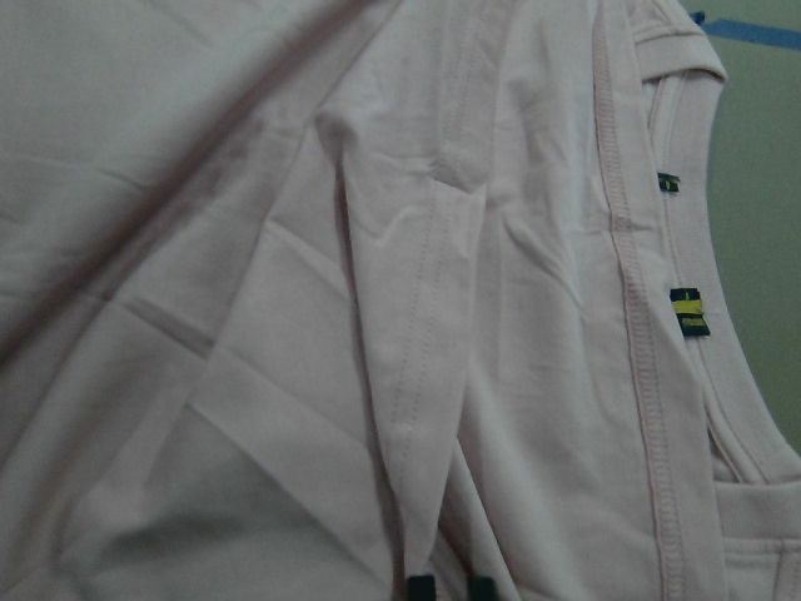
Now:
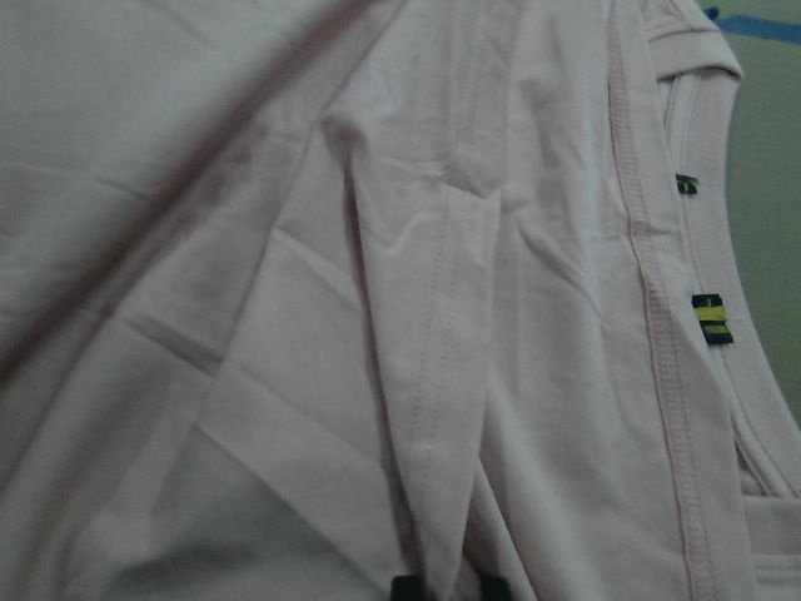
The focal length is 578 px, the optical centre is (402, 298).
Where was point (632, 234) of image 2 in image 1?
[613, 230]
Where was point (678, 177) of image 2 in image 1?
[661, 175]
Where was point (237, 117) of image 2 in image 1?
[234, 113]
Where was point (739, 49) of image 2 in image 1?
[723, 52]
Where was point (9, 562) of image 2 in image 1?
[10, 529]
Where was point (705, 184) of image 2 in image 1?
[686, 183]
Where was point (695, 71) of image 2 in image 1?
[679, 74]
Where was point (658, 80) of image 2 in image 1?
[644, 82]
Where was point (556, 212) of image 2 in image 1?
[539, 207]
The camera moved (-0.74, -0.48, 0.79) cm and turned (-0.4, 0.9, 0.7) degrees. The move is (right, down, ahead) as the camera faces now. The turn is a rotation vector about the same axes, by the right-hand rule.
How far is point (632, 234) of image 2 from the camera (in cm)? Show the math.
Same point in image 1: (613, 230)
Lens distortion: small
Without the rotation = (613, 230) rotated by (0.4, -0.9, -0.7) degrees = (602, 224)
Disparity in x = 602 - 632 = -30 px
Pixels from centre = 602 - 402 = 200 px
Depth = (focal length * move right - pixels from centre * move ahead) / disparity = (578 * (-0.74) - 200 * 0.79) / (-30) = (-427.72 - 158) / (-30) = -585.72 / (-30) = 19.5 cm
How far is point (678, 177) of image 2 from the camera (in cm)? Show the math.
Same point in image 1: (661, 175)
Lens distortion: small
Without the rotation = (661, 175) rotated by (0.4, -0.9, -0.7) degrees = (649, 169)
Disparity in x = 649 - 678 = -29 px
Pixels from centre = 649 - 402 = 247 px
Depth = (focal length * move right - pixels from centre * move ahead) / disparity = (578 * (-0.74) - 247 * 0.79) / (-29) = (-427.72 - 195.13) / (-29) = -622.85 / (-29) = 21.5 cm
